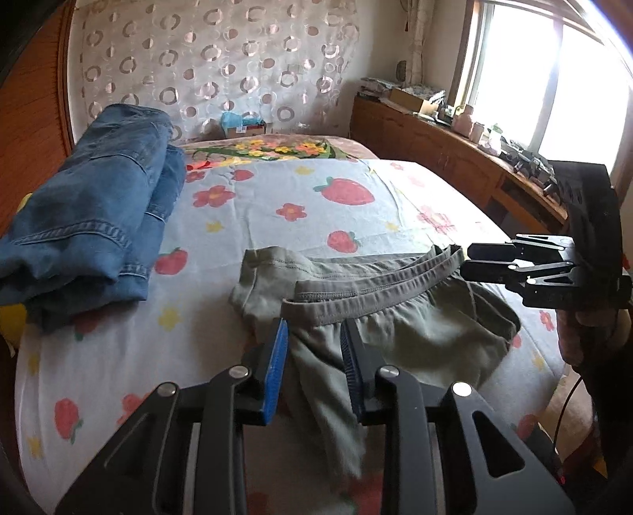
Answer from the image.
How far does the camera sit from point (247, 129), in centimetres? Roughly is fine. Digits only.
155
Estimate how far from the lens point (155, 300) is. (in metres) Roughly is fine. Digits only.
0.16
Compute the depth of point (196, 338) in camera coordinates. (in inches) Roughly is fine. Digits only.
6
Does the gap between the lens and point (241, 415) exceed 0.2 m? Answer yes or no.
no
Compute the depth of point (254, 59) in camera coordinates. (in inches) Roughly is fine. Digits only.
52
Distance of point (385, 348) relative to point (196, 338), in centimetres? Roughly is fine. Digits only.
13
